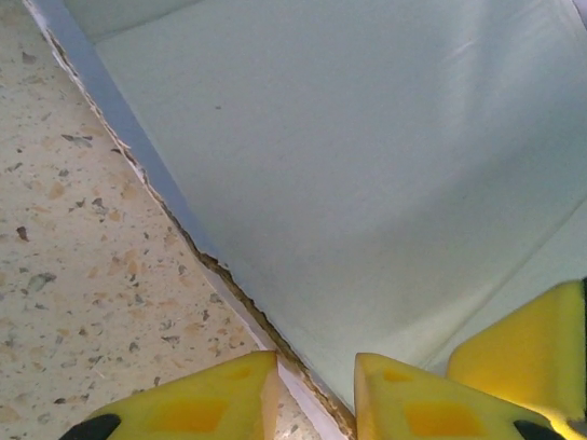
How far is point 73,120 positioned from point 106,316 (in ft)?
0.164

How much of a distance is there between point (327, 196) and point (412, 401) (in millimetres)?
71

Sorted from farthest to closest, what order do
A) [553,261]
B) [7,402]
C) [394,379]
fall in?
[553,261]
[7,402]
[394,379]

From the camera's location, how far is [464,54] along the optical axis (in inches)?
6.09

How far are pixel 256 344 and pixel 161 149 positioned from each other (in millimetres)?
59

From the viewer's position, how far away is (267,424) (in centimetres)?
7.7

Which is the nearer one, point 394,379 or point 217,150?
point 394,379

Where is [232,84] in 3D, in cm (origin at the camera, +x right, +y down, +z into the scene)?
(-1.7, -3.9, 12.0)

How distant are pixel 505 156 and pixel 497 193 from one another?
0.016 m

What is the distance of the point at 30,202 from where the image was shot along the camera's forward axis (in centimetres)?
10.3

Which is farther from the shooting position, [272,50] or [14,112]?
[272,50]

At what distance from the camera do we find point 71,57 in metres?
0.107

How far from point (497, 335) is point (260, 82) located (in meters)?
0.094

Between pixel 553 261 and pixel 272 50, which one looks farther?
pixel 553 261

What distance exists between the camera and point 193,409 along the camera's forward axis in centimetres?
7.2

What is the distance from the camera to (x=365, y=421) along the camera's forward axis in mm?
75

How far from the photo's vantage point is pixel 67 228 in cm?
10.5

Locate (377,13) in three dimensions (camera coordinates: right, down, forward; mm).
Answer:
(29, -71, 142)

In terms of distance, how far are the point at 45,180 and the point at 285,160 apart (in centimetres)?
6.2

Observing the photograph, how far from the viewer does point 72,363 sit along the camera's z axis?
0.102m

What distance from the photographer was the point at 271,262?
4.67 inches

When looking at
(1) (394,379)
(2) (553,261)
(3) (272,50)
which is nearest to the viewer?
(1) (394,379)

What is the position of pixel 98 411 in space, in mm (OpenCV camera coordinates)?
(-31, 30, 67)
